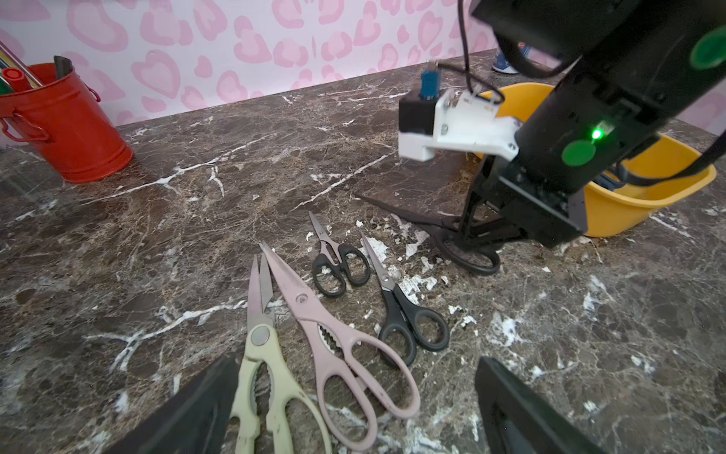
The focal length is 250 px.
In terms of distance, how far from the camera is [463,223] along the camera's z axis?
233 millimetres

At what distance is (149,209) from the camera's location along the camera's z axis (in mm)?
327

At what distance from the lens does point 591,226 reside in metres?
0.28

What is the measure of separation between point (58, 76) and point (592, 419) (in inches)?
24.93

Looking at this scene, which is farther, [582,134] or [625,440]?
[625,440]

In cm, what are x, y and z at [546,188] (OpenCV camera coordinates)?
(12.7, -2.3, 16.8)

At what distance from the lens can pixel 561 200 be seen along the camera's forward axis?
16.6 centimetres

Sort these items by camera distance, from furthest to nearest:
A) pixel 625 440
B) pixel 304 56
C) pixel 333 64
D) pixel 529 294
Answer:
pixel 333 64
pixel 304 56
pixel 529 294
pixel 625 440

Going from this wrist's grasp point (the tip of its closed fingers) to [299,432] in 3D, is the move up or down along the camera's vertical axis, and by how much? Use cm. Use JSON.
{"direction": "down", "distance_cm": 9.0}

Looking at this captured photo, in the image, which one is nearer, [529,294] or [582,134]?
[582,134]

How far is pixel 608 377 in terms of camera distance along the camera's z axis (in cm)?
20.5

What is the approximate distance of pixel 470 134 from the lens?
7.42 inches

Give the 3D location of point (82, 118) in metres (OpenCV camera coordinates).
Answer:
(-0.353, -0.131, 0.329)

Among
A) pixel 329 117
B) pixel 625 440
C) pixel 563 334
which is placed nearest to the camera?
pixel 625 440

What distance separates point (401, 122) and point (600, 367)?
0.823 feet

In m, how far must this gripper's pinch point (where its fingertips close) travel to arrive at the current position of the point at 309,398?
0.13

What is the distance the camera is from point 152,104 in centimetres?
49.4

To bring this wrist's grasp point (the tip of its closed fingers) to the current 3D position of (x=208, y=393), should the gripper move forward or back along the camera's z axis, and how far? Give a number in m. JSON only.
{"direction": "back", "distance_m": 0.020}

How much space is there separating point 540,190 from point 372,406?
0.19m

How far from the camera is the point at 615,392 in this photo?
199mm

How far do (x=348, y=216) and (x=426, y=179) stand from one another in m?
0.13

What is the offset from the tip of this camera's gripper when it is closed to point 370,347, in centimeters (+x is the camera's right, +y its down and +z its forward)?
(1.4, 4.9, 12.8)

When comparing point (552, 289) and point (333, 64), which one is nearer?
point (552, 289)

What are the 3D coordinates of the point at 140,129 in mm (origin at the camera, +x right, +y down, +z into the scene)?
(-381, -161, 451)

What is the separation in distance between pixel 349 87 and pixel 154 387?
0.55 metres

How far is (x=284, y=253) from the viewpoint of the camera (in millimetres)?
284

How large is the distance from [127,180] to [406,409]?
1.463 ft
